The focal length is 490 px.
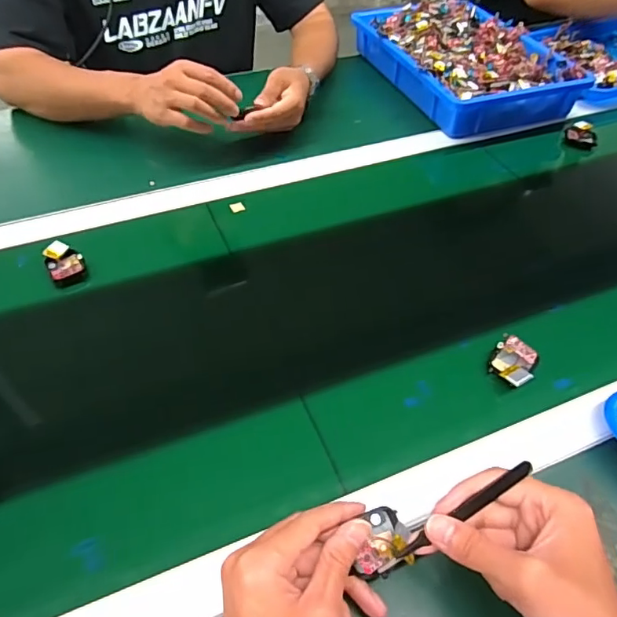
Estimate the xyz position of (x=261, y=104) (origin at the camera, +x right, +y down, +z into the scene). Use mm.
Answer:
(-63, -270, 653)

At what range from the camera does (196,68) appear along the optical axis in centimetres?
60.8

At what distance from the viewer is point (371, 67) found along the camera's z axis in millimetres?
872

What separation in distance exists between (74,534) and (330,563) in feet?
0.654

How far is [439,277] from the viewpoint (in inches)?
61.42

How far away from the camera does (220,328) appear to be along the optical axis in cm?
94.1

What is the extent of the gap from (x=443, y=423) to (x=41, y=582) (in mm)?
336

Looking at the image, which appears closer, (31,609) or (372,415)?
(31,609)

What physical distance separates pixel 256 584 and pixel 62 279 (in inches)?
15.14

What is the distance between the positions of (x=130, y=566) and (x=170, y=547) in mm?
30

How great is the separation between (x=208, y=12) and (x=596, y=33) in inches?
29.54

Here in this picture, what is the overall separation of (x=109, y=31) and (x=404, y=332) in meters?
1.134

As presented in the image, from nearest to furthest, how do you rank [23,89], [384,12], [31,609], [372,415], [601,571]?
[601,571] < [31,609] < [372,415] < [23,89] < [384,12]

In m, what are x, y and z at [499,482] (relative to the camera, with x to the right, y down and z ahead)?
(0.125, 0.114, 0.323)

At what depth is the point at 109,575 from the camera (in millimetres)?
358

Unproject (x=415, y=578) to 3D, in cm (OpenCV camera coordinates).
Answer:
(7.4, 18.7, 34.2)

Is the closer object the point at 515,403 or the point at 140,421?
the point at 515,403

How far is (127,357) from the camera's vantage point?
827 millimetres

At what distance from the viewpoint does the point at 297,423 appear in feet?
1.412

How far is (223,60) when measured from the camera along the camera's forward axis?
2.907 feet

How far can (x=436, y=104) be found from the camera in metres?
0.718

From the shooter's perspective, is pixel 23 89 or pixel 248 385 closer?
pixel 23 89

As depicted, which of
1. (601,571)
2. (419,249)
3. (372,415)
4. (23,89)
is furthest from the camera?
(419,249)
